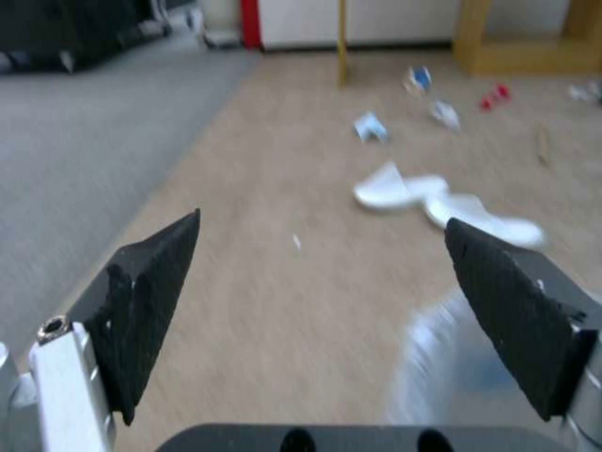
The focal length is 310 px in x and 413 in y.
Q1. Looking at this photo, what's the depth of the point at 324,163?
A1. about 0.990 m

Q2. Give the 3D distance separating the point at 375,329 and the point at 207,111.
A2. about 1.160 m

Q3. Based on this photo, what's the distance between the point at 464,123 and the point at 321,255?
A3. about 0.780 m

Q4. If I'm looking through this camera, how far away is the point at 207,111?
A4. about 1.408 m

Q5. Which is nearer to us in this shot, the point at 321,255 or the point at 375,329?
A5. the point at 375,329

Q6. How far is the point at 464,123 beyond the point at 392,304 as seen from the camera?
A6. about 0.529 m

